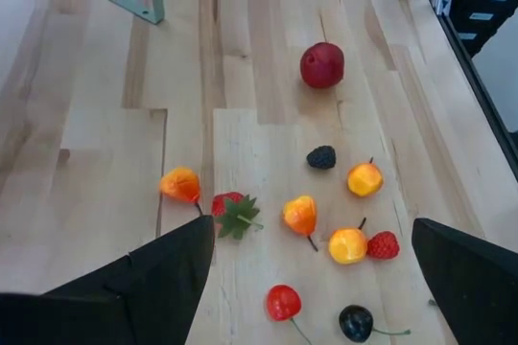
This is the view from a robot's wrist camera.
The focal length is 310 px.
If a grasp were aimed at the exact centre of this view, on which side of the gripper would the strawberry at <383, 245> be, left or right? right
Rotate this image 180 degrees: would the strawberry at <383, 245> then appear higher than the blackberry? yes
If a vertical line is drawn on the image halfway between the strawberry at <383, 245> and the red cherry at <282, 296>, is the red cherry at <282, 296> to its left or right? left
